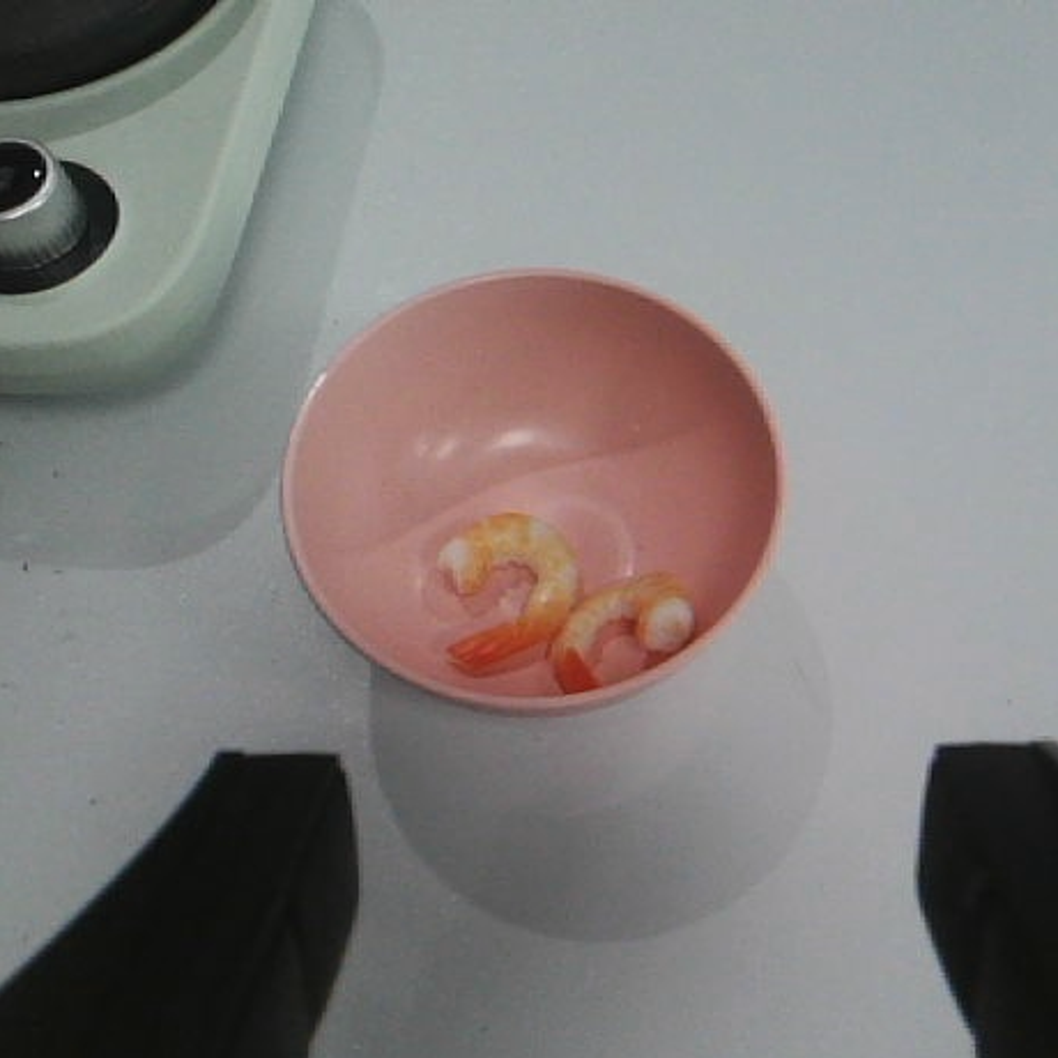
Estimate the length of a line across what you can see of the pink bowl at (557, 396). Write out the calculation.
Actual size ≈ 13.2 cm
Opposite edges: (284, 492), (780, 492)
Apparent size = 780 − 284 = 496 px
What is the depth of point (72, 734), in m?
0.329
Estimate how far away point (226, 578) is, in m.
0.352
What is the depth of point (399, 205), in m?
0.418
